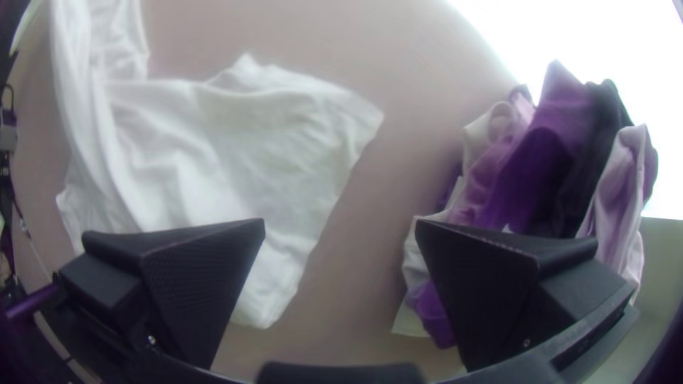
- What depth would a depth sensor at the camera report for the t-shirt @ 235,149? A rough figure will do.
- Roughly 213 mm from the viewpoint.
- What distance separates the surface at 492,56 from the camera? A rough figure will do.
- The depth is 275 mm.
- Determine the distance from the t-shirt @ 235,149 to the surface at 492,56. A rough figure will do.
- Roughly 347 mm.
- Next: the surface at 423,52 or the surface at 542,197, which is closer to the camera?
- The surface at 542,197, it seems.
- Estimate how far the surface at 356,240 lies from the surface at 447,38 in the physical scene. A rough figure will do.
- Estimated: 263 mm.
